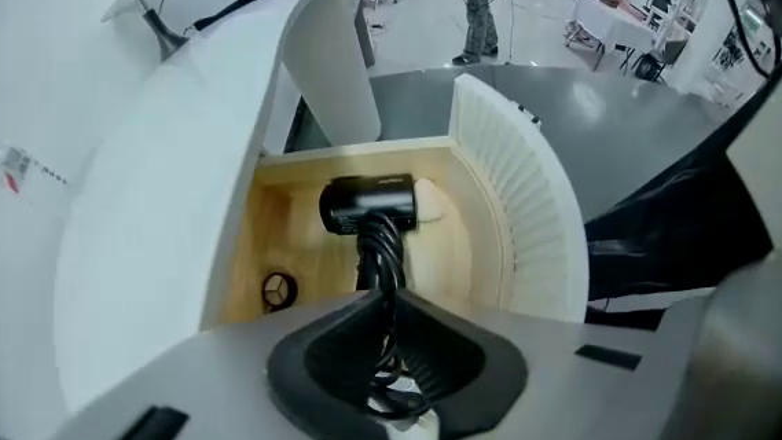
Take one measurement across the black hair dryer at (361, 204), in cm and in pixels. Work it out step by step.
Real size ~ 11.4 cm
Opposite edges: (319, 207), (415, 202)
Size in pixels = sqrt((415 - 319)**2 + (207 - 202)**2) = 96 px
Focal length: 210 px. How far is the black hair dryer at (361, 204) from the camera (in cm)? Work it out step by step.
Distance = focal length * real size / size in pixels = 210 * 11.4 / 96 = 24.9 cm
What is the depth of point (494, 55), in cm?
164.1
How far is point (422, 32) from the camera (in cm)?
201.2
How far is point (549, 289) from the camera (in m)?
0.103
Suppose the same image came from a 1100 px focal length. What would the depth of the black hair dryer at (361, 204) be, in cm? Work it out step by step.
Distance = focal length * real size / size in pixels = 1100 * 11.4 / 96 = 130.6 cm
